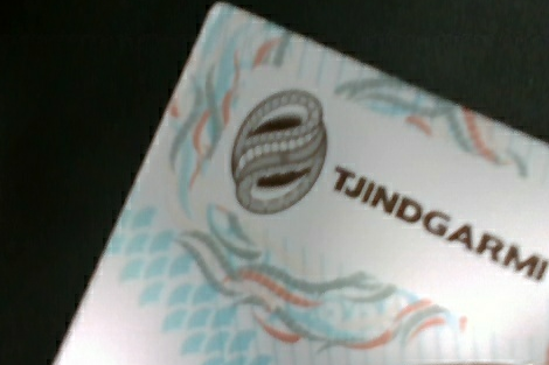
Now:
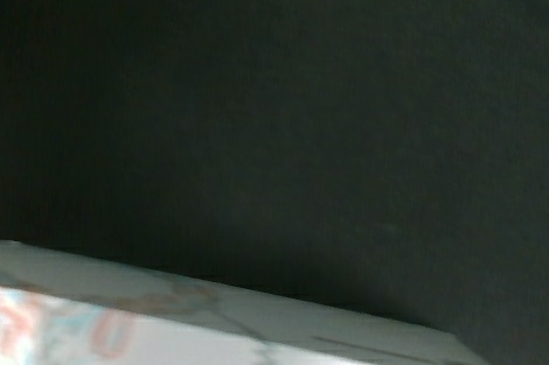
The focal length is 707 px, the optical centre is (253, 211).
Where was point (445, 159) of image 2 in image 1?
out of view
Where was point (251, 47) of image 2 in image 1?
out of view
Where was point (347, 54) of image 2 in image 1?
out of view
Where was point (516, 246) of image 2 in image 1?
out of view
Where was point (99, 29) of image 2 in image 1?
out of view
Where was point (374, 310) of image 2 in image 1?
out of view
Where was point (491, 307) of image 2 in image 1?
out of view
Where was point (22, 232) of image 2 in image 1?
hidden
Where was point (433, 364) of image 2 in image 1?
out of view
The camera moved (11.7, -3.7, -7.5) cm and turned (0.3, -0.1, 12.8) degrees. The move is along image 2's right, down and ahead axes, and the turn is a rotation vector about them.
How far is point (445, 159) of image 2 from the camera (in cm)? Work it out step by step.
In image 1: out of view, so can't triangulate
Depth ≈ 27.5 cm
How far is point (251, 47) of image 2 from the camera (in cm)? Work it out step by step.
In image 1: out of view, so can't triangulate
Depth ≈ 27.7 cm
